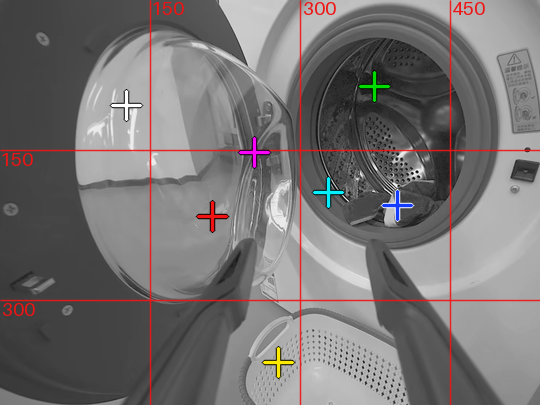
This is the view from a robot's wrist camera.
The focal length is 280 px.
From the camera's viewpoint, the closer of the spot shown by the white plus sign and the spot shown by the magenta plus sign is the spot shown by the white plus sign.
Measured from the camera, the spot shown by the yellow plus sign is 52 cm away.
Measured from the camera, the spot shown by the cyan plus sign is 55 cm away.
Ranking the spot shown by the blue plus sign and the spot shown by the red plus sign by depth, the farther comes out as the spot shown by the blue plus sign.
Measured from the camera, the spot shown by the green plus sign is 73 cm away.
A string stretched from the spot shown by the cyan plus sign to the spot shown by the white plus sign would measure 40 cm.
